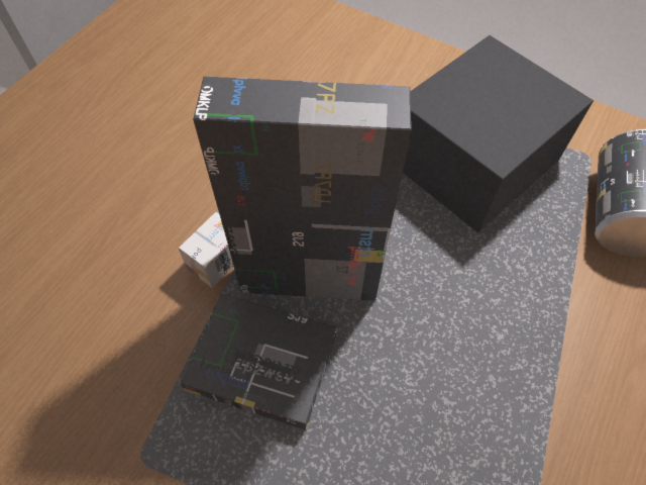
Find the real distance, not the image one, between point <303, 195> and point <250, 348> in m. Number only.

0.165

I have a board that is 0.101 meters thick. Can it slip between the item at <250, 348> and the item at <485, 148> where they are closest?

yes

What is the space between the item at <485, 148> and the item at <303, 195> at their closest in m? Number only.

0.107

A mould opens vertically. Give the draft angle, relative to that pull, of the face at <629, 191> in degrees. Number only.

54

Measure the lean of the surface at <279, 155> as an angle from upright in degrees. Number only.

0

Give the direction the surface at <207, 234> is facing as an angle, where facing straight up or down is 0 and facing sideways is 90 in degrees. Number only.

0

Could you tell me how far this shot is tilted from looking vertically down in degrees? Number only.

31

